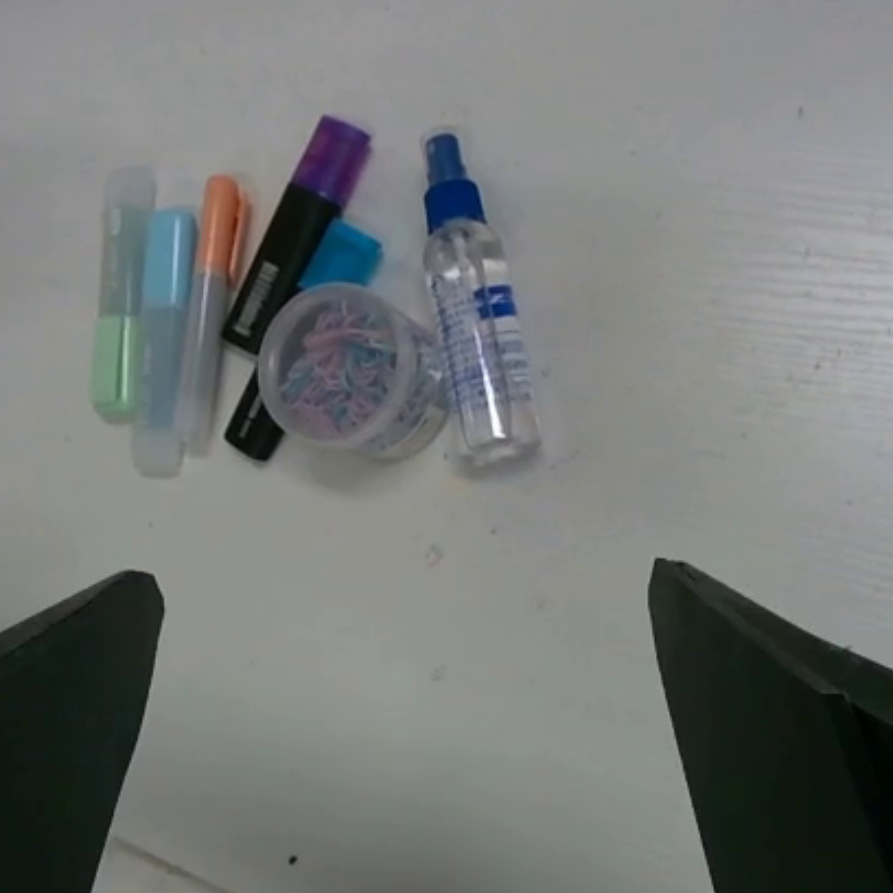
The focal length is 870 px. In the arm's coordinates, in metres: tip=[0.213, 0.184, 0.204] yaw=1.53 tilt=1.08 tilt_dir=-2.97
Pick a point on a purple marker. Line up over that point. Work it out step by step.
Purple marker: at (333, 158)
Where the gripper would land: (603, 600)
Gap right in the picture ≈ -0.100 m
Gap up in the picture ≈ 0.183 m
Picture right, in the arm's axes = (cos(yaw), sin(yaw)) = (cos(1.53), sin(1.53)) = (0.041, 0.999)
Picture up, in the arm's axes = (-sin(yaw), cos(yaw)) = (-0.999, 0.041)
Move = gap right × picture right + gap up × picture up = -0.100 × (0.041, 0.999) + 0.183 × (-0.999, 0.041) = (-0.187, -0.092) m
Target = tip + move = (0.213, 0.184) + (-0.187, -0.092) = (0.026, 0.092) m
Length of the move = √((-0.187)² + (-0.092)²) = 0.208 m
Lined up before moving (within 0.02 m)? 0.208 ≥ 0.02, so no
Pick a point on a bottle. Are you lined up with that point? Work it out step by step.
Bottle: at (465, 263)
Where the gripper would land: (603, 600)
Gap right in the picture ≈ -0.042 m
Gap up in the picture ≈ 0.127 m
Picture right, in the arm's axes = (cos(yaw), sin(yaw)) = (cos(1.53), sin(1.53)) = (0.041, 0.999)
Picture up, in the arm's axes = (-sin(yaw), cos(yaw)) = (-0.999, 0.041)
Move = gap right × picture right + gap up × picture up = -0.042 × (0.041, 0.999) + 0.127 × (-0.999, 0.041) = (-0.129, -0.037) m
Target = tip + move = (0.213, 0.184) + (-0.129, -0.037) = (0.084, 0.147) m
Length of the move = √((-0.129)² + (-0.037)²) = 0.134 m
Lined up (within 0.02 m)? 0.134 ≥ 0.02, so no
